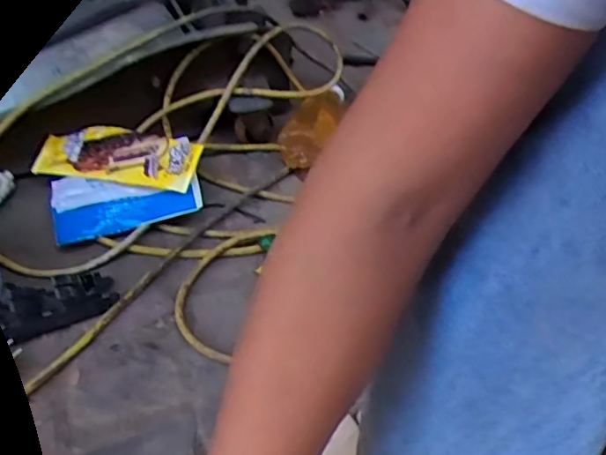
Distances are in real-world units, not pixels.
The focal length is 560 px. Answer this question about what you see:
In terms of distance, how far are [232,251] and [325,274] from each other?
0.422 m

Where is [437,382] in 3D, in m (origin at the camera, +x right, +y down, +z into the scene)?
(0.072, 0.082, 0.298)

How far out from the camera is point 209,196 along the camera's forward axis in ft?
2.426

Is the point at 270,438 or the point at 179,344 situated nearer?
the point at 270,438

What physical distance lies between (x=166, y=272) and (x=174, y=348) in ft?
0.324

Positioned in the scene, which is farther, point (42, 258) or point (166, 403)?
point (42, 258)

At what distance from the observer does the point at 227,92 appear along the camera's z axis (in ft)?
2.452

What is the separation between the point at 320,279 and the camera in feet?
0.806

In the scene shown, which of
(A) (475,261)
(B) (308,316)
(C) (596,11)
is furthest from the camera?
(A) (475,261)

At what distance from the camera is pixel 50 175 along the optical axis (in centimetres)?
71.9

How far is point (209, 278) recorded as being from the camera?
63.8cm

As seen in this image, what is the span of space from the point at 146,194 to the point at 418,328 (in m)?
0.468

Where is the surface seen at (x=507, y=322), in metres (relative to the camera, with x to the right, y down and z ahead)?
(0.095, 0.044, 0.260)

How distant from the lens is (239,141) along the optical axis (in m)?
0.789

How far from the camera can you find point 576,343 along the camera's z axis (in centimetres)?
24.6

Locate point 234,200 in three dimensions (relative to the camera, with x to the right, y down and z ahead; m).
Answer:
(-0.088, -0.035, 0.717)

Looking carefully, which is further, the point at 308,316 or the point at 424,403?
the point at 424,403

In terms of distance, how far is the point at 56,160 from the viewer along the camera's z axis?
71.3cm

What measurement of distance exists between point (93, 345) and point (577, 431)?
45.5 cm

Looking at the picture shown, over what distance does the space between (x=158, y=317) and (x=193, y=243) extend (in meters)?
0.106

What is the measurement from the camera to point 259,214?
0.709m

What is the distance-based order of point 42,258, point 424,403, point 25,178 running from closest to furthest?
point 424,403
point 42,258
point 25,178

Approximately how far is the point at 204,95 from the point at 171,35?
0.277 ft
